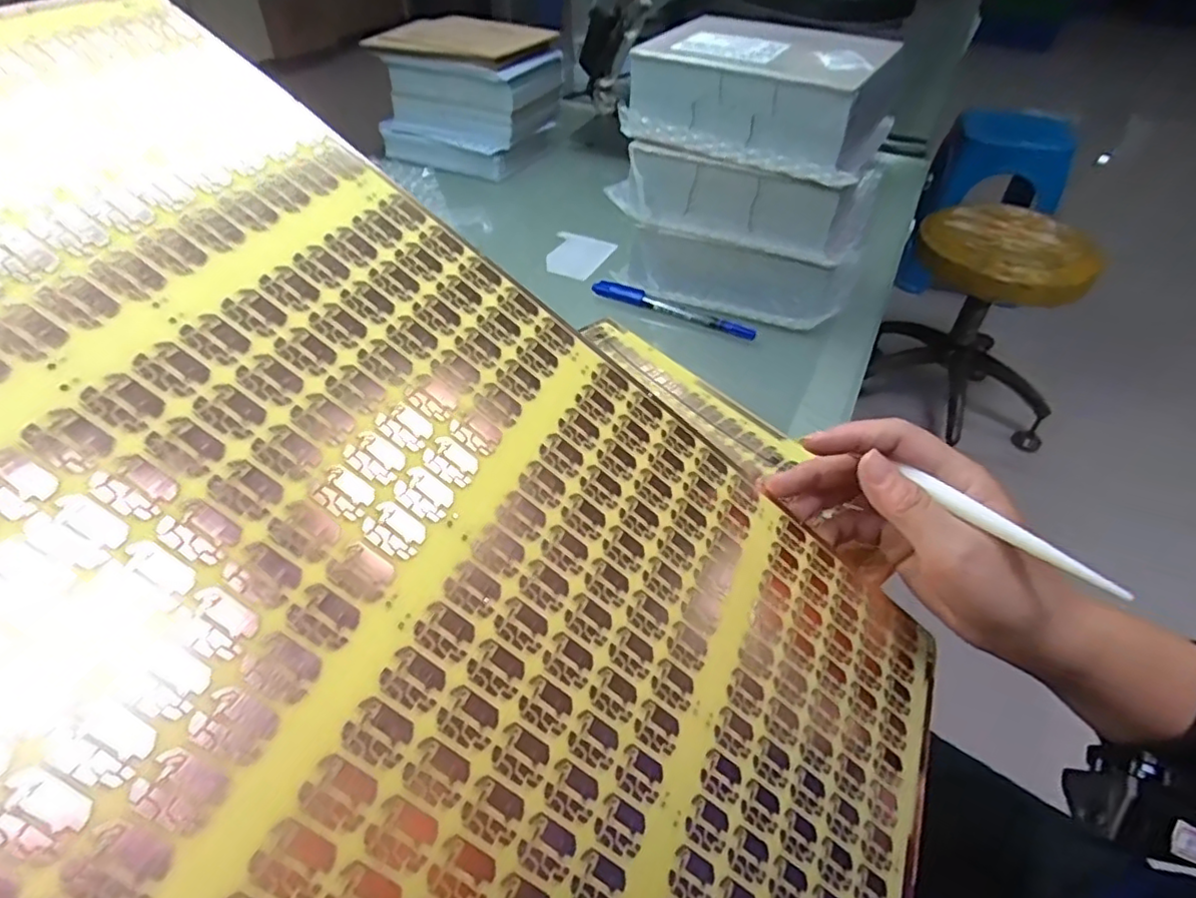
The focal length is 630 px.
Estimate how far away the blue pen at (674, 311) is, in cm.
51.1
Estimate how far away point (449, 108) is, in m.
0.652
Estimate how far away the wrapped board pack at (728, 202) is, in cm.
48.9
